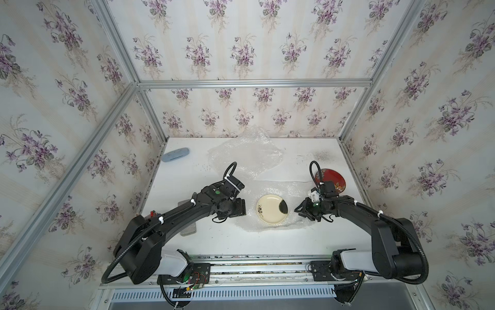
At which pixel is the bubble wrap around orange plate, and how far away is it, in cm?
(253, 149), 114.5 cm
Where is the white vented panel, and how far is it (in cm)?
(307, 293), 71.0 cm
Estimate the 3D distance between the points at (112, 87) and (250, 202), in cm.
79.3
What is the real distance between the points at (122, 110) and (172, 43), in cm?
36.9
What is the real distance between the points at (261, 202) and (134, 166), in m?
0.67
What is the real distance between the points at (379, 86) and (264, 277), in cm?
104.6
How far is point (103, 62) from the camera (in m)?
0.75
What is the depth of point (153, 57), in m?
0.88
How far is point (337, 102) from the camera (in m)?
1.08
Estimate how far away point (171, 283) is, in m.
0.72
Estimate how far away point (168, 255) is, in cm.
55.5
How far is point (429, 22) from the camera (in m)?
0.70
